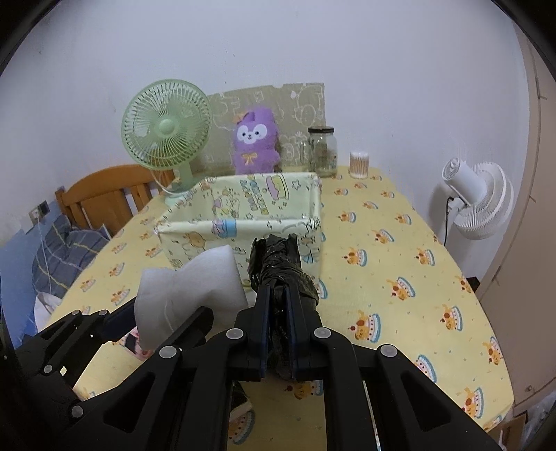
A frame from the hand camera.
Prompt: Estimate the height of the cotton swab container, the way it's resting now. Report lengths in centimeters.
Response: 6.6 cm

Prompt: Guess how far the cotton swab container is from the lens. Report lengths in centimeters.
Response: 53.2 cm

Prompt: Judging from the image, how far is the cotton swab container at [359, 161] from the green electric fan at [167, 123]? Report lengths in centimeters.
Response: 49.0 cm

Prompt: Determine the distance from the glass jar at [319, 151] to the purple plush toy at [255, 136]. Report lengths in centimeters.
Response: 18.3 cm

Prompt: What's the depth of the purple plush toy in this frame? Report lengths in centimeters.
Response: 55.2 cm

